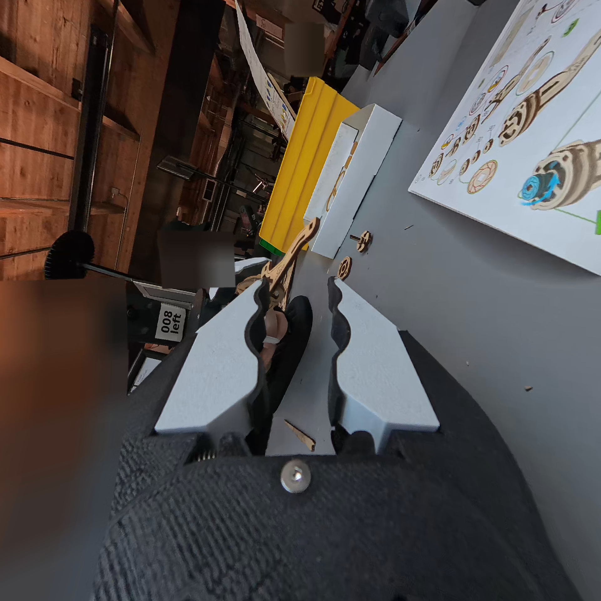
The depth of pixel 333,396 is 0.077 metres.
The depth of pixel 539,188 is 0.090 metres.
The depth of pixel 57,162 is 3.209 metres.
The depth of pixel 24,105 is 2.589 metres.
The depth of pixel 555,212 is 0.085 metres.
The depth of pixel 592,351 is 0.077 metres.
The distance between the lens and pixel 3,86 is 2.362 metres.
